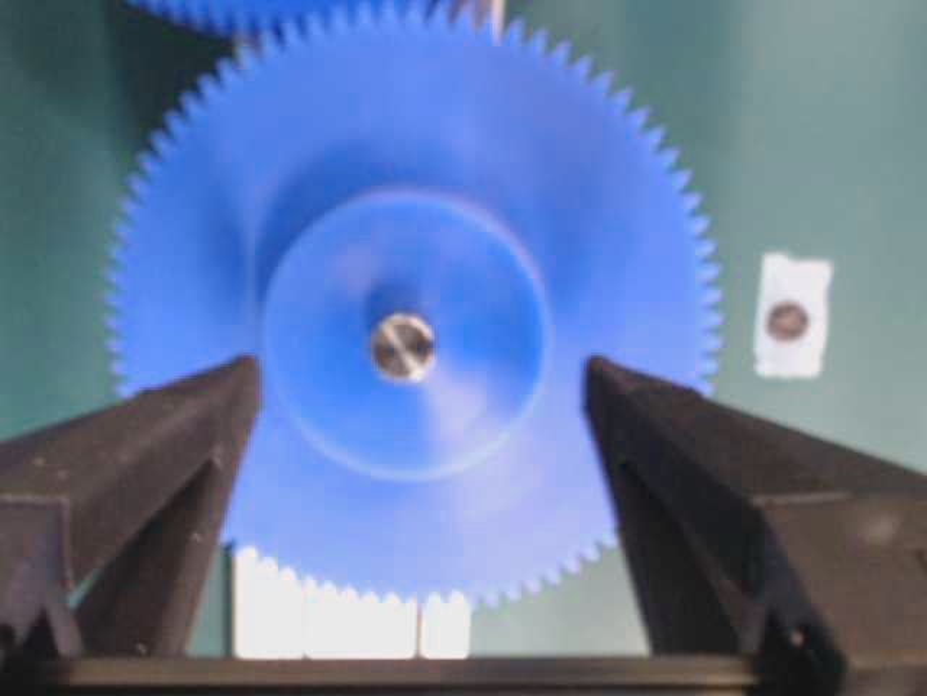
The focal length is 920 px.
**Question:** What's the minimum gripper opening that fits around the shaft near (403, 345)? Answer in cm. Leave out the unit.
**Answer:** 1.1

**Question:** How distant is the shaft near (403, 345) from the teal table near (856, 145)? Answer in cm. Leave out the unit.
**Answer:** 14.3

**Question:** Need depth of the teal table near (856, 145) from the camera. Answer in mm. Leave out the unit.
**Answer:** 233

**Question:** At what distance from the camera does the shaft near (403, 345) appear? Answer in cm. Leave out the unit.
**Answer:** 15.9

